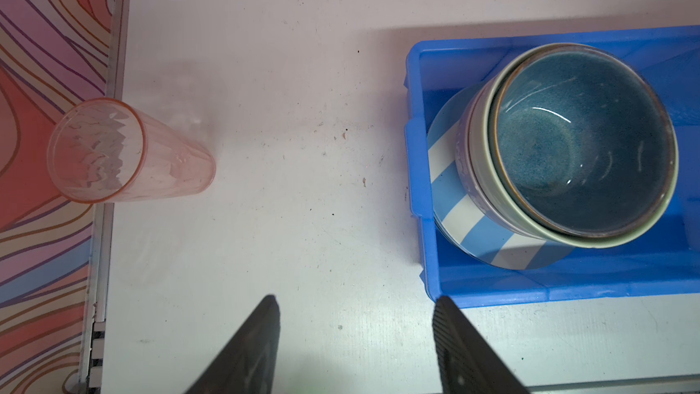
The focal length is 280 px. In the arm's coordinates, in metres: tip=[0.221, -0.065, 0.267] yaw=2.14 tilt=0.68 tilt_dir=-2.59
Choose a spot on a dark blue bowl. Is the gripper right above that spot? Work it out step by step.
Dark blue bowl: at (581, 130)
Where the gripper would land: (352, 246)
Gap right in the picture: about 0.219 m
Gap up in the picture: about 0.107 m
Picture right, in the arm's axes = (cos(yaw), sin(yaw)) = (cos(2.14), sin(2.14)) = (-0.539, 0.842)
Picture up, in the arm's axes = (-sin(yaw), cos(yaw)) = (-0.842, -0.539)
Move = gap right * picture right + gap up * picture up = 0.219 * (-0.539, 0.842) + 0.107 * (-0.842, -0.539) = (-0.208, 0.127) m
New position = tip + move = (0.221, -0.065) + (-0.208, 0.127) = (0.013, 0.062) m
Length of the move = sqrt((-0.208)^2 + 0.127^2) = 0.244 m
Lined up (within 0.02 m)? 0.244 >= 0.02, so no
